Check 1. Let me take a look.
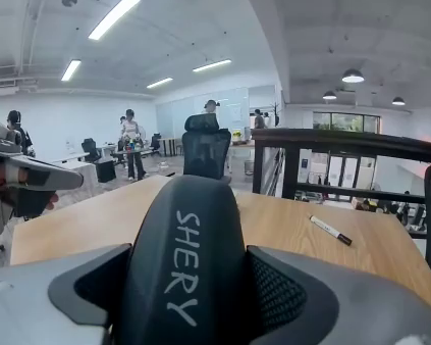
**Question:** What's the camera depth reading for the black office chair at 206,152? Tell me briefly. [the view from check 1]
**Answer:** About 146.7 centimetres from the camera.

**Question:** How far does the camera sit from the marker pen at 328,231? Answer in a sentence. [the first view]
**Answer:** It's 37.4 centimetres away.

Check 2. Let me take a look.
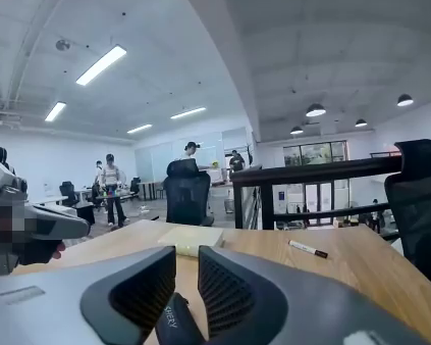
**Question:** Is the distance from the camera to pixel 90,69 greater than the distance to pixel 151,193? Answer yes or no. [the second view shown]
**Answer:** no

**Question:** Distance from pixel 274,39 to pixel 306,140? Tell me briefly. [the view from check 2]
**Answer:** Roughly 447.4 centimetres.

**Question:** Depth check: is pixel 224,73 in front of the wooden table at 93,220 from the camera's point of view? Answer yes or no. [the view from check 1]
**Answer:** no

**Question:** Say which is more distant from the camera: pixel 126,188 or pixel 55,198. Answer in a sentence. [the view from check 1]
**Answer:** Pixel 126,188, it's more distant.

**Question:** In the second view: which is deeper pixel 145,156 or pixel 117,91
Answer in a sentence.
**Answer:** Pixel 145,156 is the more distant one.

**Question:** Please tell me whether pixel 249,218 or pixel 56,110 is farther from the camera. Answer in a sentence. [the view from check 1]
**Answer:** It's pixel 56,110.

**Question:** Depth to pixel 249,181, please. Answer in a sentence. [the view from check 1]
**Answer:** That's 311.0 centimetres.

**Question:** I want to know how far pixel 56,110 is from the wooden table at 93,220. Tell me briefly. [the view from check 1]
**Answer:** Estimated: 534.6 centimetres.

